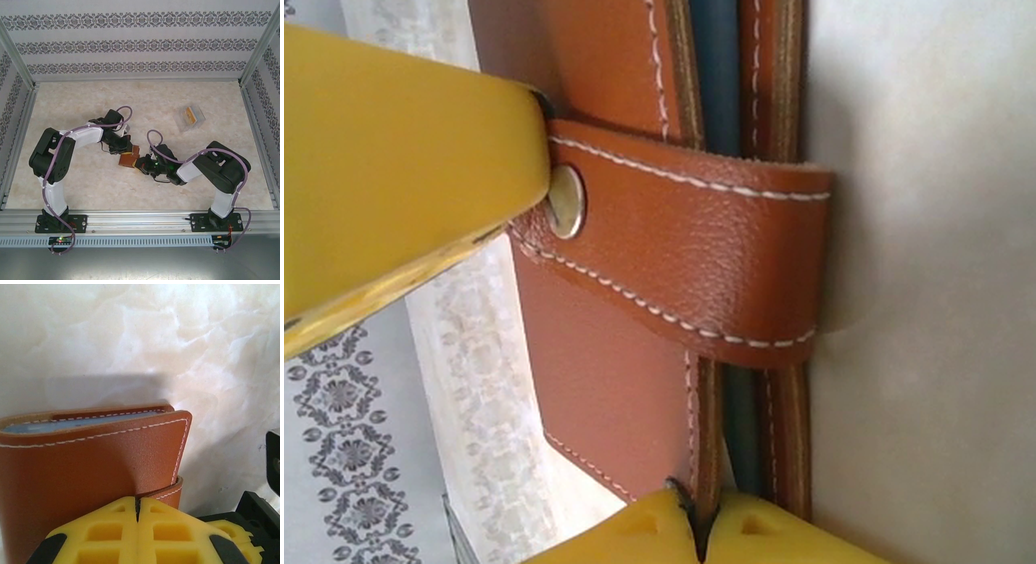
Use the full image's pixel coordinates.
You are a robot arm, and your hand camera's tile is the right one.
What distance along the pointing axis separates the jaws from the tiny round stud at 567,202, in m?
0.013 m
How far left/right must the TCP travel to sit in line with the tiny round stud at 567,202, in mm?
left 18 mm
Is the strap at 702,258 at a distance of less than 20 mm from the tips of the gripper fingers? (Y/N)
N
